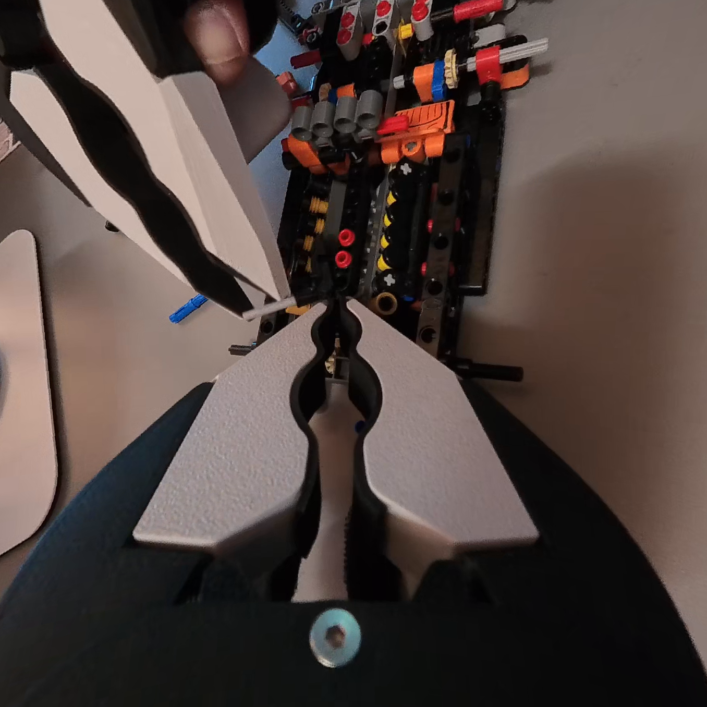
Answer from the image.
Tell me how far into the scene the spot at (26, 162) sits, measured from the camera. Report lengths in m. 0.334 m
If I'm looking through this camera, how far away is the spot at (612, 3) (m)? 0.163 m
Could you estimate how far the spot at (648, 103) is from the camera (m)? 0.150 m
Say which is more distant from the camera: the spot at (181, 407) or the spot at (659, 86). the spot at (659, 86)
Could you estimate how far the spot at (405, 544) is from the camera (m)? 0.069 m
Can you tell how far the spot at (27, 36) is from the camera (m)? 0.120 m
